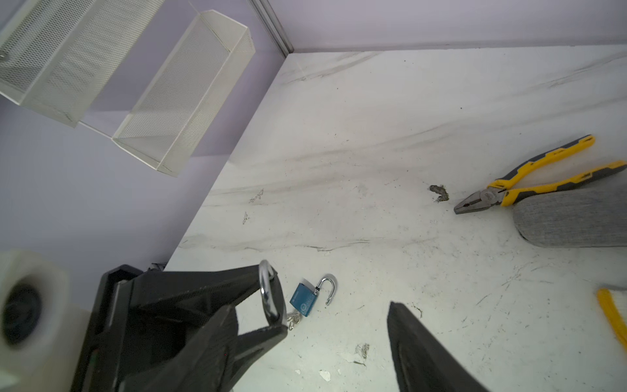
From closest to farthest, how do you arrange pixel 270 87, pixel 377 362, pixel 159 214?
1. pixel 377 362
2. pixel 159 214
3. pixel 270 87

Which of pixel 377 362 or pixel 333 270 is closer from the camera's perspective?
pixel 377 362

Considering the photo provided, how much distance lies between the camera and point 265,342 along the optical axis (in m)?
0.120

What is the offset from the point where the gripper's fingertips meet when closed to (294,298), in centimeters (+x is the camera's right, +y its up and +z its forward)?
(-2.5, -12.2, 27.8)

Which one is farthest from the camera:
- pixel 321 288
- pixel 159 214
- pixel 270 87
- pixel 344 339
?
pixel 270 87

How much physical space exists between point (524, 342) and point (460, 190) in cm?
18.0

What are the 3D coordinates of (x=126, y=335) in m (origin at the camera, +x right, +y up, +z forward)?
(-0.098, -0.073, 0.118)

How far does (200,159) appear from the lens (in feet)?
2.023

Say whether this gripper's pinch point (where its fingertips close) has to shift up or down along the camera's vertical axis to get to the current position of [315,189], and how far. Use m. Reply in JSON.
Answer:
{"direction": "up", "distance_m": 0.051}

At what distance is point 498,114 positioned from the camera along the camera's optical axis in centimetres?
34.4

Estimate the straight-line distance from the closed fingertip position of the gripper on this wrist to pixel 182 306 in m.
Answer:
0.096

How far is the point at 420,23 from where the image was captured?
0.449 m

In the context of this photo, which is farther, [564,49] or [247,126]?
[247,126]

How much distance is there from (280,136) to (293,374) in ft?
1.498

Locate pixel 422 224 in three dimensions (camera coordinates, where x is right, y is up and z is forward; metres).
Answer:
(0.173, -0.050, 0.337)

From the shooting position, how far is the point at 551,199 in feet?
0.838

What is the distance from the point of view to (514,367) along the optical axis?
0.797 ft

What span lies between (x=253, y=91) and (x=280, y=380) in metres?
0.664

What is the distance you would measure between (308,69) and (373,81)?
21.0 cm

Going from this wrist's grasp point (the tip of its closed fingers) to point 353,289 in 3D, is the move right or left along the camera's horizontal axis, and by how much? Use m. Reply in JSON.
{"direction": "right", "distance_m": 0.071}

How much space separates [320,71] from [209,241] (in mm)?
496

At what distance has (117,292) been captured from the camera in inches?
5.25

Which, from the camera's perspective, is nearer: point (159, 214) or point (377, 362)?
point (377, 362)

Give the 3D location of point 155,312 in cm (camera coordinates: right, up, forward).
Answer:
(-9.4, -7.0, 13.4)

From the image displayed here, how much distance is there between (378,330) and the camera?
12.32 inches

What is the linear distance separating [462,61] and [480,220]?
0.931 feet

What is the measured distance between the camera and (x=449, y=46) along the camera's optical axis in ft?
1.420
